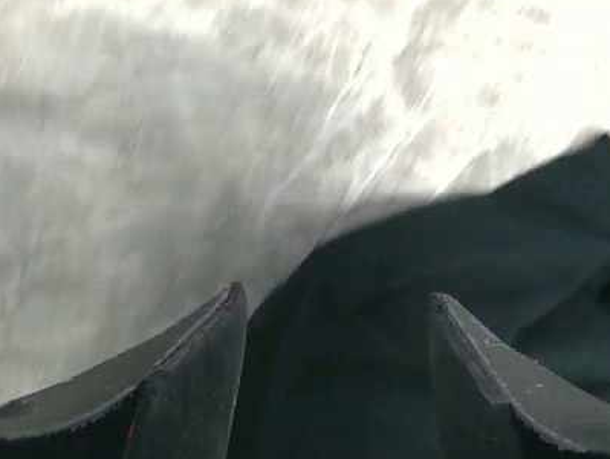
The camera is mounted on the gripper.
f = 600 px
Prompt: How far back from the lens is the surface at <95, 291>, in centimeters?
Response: 17.7 cm, roughly.

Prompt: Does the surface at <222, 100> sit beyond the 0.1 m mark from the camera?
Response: yep

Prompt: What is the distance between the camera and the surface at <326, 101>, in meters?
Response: 0.198 m from the camera.

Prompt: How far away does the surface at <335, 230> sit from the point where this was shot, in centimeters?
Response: Looks like 20.6 cm.

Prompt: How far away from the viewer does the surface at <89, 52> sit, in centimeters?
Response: Looks like 16.8 cm.

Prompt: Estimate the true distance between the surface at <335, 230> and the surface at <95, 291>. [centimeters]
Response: Looks like 7.8 cm.

